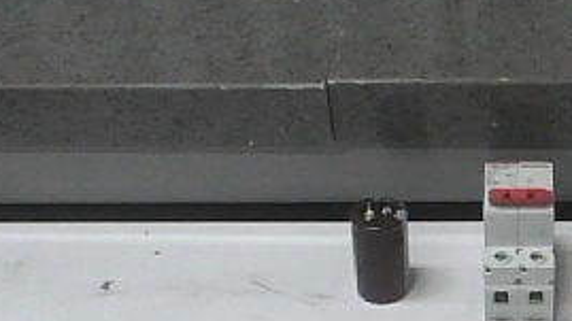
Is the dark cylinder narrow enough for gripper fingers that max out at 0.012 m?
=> No.
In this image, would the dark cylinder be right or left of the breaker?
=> Left.
